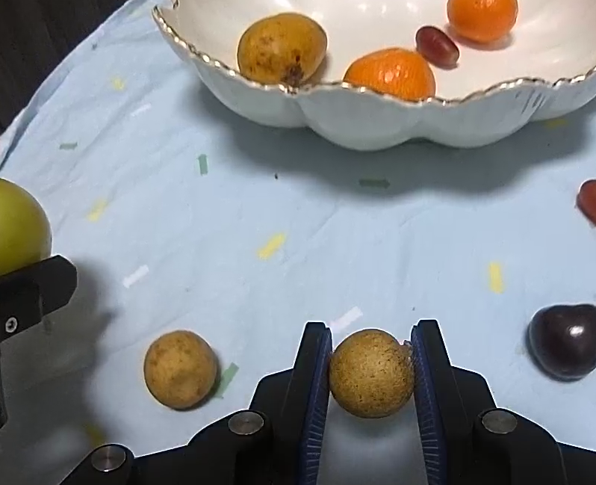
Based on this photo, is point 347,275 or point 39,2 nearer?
point 347,275

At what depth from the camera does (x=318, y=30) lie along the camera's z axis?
23.8 cm

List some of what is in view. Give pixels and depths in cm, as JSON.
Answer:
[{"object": "small tan fruit", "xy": [371, 373], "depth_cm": 10.1}]

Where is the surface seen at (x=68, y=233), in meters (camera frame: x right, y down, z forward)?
(-0.119, -0.003, 0.217)

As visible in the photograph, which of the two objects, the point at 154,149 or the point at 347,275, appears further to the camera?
the point at 154,149

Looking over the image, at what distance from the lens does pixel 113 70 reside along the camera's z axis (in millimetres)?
302

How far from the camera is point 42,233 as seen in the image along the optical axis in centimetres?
14.5

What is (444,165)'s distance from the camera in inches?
8.38

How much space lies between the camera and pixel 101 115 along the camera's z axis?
10.77 inches

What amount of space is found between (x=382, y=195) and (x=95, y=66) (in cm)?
24.6

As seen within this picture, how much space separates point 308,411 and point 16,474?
5.87 inches

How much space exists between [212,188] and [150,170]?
0.041m

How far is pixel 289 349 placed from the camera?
0.551 ft

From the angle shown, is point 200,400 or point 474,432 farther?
point 200,400

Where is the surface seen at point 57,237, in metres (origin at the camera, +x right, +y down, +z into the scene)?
(-0.126, -0.001, 0.217)

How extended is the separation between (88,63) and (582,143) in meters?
0.344

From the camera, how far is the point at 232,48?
26.6 centimetres

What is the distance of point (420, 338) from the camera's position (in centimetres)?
10.1
